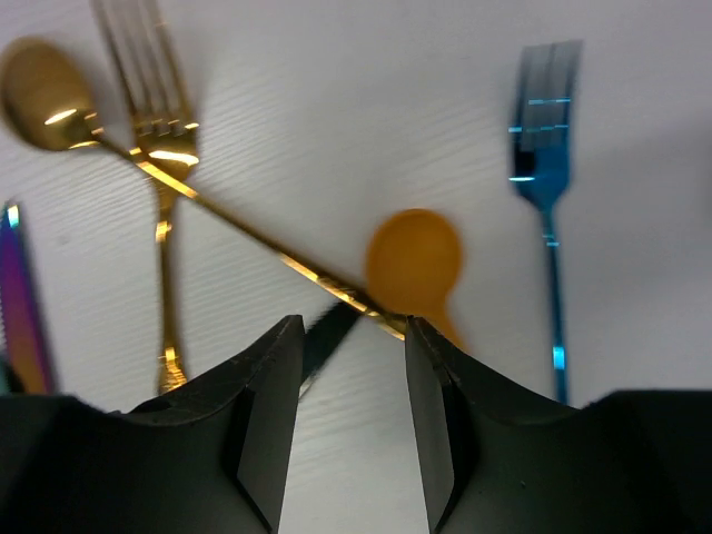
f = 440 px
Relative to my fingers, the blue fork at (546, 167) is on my right.
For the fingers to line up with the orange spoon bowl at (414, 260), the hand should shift 24 mm right.
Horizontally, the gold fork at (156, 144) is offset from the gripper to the left.
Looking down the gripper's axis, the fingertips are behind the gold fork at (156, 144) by 70 mm.
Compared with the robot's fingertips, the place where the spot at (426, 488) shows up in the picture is lower.
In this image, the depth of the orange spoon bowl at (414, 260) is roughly 174 mm.
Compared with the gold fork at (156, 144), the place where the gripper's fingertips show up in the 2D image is lower.
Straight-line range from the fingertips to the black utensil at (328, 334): 42 mm.
